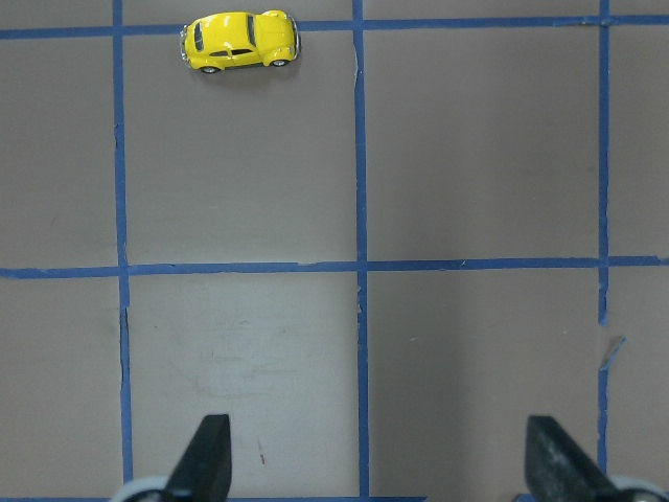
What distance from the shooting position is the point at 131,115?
1.598ft

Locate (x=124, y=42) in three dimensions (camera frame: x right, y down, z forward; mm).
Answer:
(-213, -211, 486)

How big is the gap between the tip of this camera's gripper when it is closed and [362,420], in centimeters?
35.0

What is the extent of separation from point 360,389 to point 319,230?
166mm

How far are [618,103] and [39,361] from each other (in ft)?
2.095

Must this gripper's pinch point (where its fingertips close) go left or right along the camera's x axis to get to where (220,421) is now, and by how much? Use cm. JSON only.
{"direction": "left", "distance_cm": 4.6}

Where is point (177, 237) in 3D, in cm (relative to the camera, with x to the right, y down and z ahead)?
(-16.1, -1.5, 48.9)

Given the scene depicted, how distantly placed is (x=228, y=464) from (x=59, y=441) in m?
0.452

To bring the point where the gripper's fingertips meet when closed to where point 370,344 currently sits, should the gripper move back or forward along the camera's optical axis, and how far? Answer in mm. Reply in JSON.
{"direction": "forward", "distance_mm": 329}

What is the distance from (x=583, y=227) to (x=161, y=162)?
0.428m

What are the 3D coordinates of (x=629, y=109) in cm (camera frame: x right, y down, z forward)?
(29.1, -14.3, 48.1)

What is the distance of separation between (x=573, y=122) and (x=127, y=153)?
1.469ft

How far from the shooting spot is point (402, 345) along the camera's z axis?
489mm

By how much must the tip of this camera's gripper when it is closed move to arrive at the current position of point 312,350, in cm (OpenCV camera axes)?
(-3.8, 4.2, 33.0)

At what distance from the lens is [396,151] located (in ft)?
1.592

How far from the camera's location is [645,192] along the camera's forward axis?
1.584 ft

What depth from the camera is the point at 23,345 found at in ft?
1.616

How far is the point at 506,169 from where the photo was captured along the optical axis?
0.484 m

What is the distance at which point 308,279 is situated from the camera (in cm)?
48.9

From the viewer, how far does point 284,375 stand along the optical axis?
19.34 inches

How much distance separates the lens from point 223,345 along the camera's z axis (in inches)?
19.33

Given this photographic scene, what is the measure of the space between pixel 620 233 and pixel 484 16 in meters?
0.256
